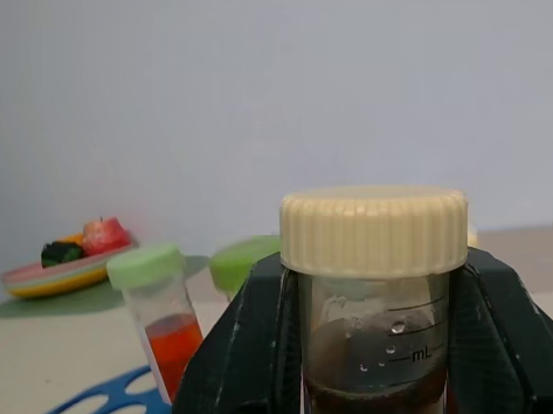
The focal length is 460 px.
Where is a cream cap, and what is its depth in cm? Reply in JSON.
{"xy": [346, 232], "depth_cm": 7.1}
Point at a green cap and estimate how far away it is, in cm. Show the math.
Pixel: (142, 267)
Edges: (109, 277), (181, 253)
Span in the image = sqrt((181 - 109)^2 + (277 - 253)^2) = 76 px
Physical span: about 3.5 cm
Distance = focal length * physical span / span in the image = 460 * 3.5 / 76 = 21.2 cm
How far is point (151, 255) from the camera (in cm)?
21.3
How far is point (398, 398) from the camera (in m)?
0.079
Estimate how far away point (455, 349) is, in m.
0.082
